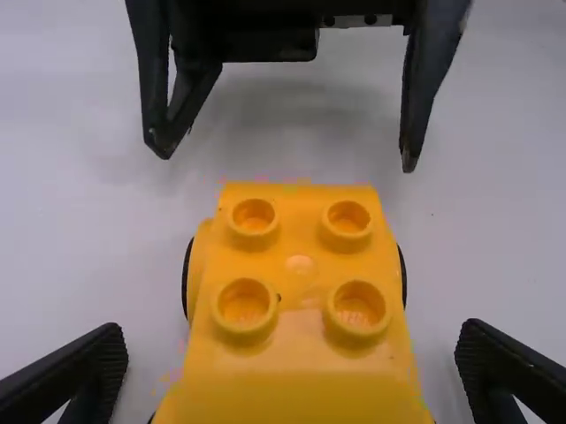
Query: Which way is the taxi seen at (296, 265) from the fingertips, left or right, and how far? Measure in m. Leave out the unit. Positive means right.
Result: 0.001
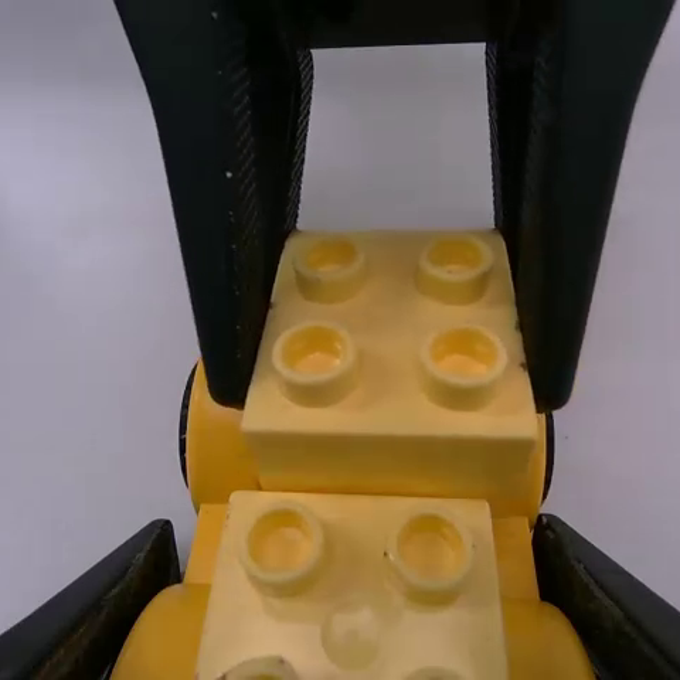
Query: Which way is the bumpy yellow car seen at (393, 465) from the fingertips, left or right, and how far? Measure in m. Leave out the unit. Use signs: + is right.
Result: 0.004
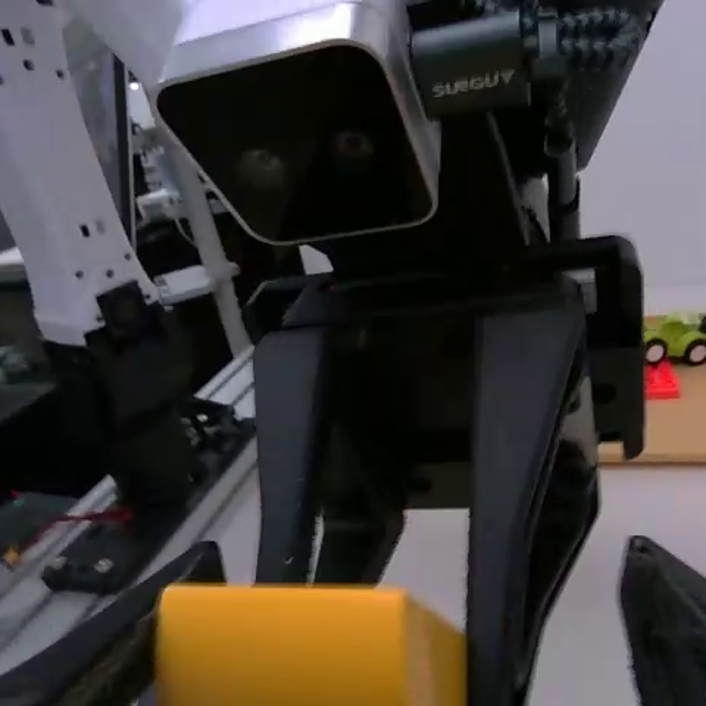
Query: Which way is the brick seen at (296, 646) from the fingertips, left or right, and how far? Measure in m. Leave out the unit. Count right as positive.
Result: -0.015
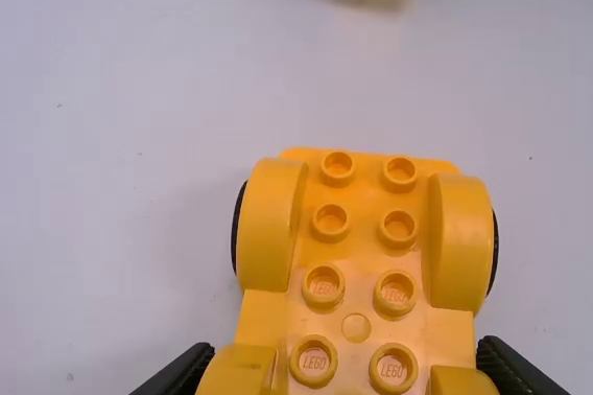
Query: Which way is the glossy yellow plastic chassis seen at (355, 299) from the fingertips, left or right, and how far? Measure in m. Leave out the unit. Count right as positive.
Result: 0.002
